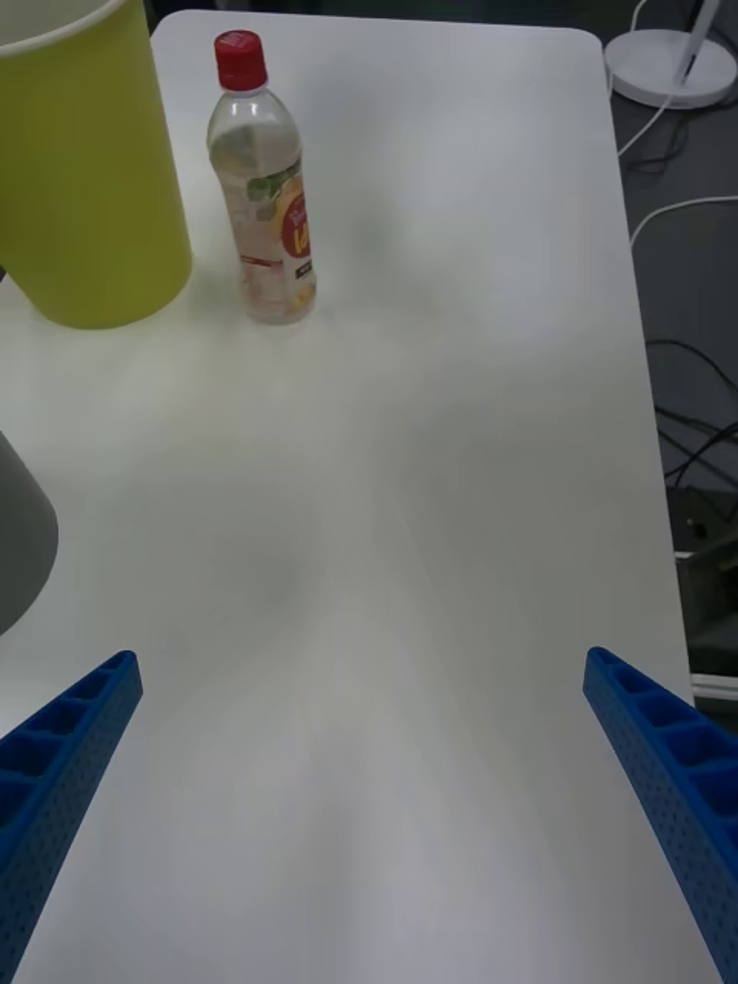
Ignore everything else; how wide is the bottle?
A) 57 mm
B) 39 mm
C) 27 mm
A)
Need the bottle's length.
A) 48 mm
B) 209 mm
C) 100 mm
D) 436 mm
B)
